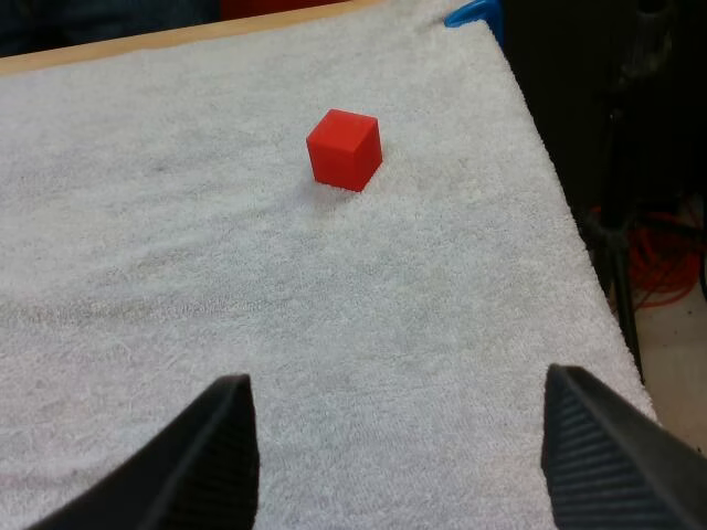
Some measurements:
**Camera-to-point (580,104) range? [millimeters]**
1172

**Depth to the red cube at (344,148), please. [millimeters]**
472

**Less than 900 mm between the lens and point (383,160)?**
yes

